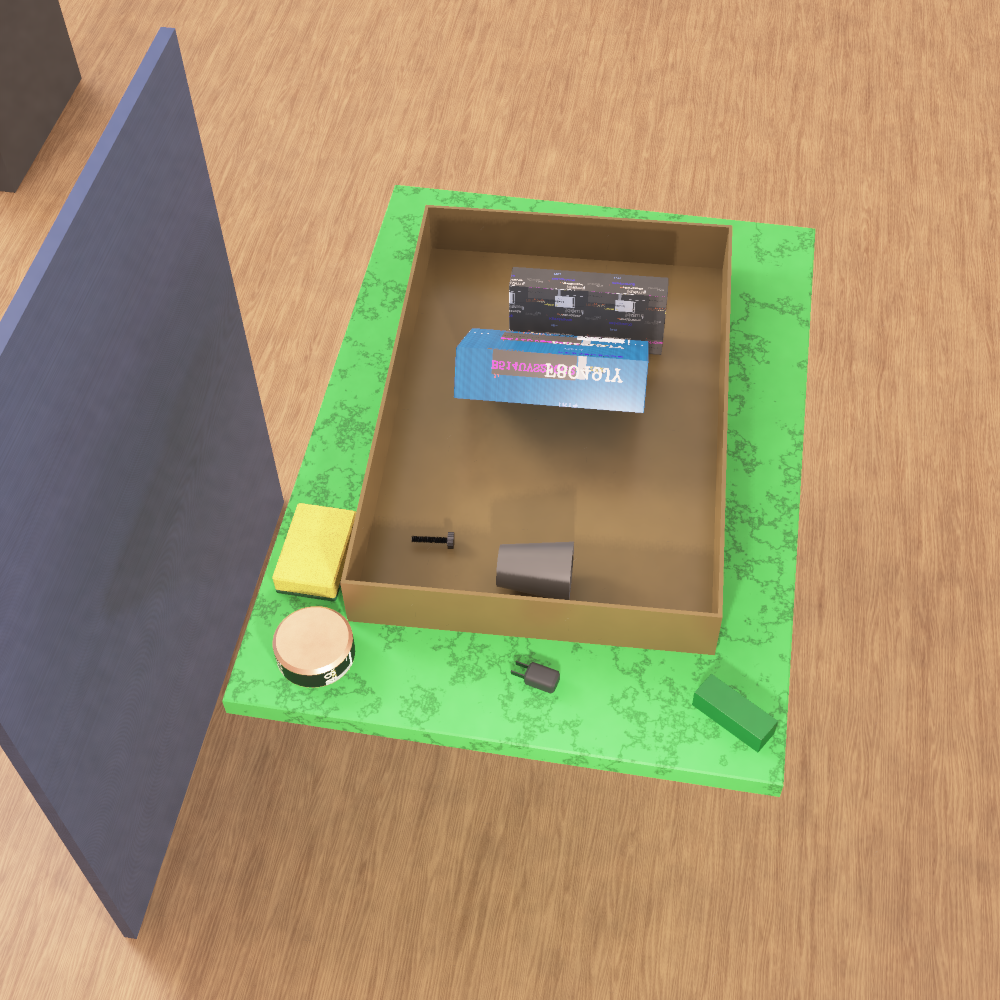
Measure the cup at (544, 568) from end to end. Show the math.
Real size ≈ 8.1 cm
Edge pixels: (497, 564), (571, 571)
Apparent size = √((571 - 497)² + (571 - 564)²) = 74 px
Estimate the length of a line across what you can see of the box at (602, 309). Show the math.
Real size ≈ 19.3 cm
Edge pixels: (509, 300), (665, 316)
Apparent size = √((665 - 509)² + (316 - 300)²) = 157 px
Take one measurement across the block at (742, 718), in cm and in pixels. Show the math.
Real size ≈ 8.7 cm
Edge pixels: (699, 687), (769, 738)
Apparent size = √((769 - 699)² + (738 - 687)²) = 87 px
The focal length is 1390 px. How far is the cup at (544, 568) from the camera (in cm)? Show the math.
Distance from the camera = focal length · real size / apparent size = 1390 · 8.1 / 74 = 152.1 cm
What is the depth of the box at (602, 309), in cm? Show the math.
Distance from the camera = focal length · real size / apparent size = 1390 · 19.3 / 157 = 170.9 cm
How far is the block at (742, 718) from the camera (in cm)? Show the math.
Distance from the camera = focal length · real size / apparent size = 1390 · 8.7 / 87 = 139.0 cm
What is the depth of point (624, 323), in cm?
172.1
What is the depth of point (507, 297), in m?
1.822
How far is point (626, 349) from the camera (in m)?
1.636
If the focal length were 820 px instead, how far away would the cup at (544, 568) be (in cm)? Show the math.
Distance from the camera = focal length · real size / apparent size = 820 · 8.1 / 74 = 89.8 cm
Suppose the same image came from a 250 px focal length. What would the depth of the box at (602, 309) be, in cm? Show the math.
Distance from the camera = focal length · real size / apparent size = 250 · 19.3 / 157 = 30.7 cm
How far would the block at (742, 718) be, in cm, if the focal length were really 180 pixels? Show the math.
Distance from the camera = focal length · real size / apparent size = 180 · 8.7 / 87 = 18.0 cm
